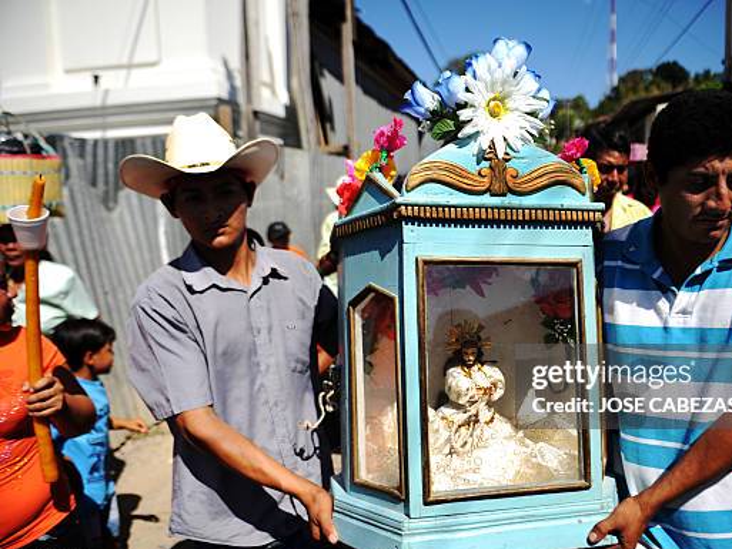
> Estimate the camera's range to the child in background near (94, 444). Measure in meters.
2.96 m.
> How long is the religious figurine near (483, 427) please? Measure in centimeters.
31 cm.
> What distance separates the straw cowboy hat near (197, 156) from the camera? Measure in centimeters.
176 cm.
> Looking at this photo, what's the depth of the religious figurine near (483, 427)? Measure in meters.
1.61 m.
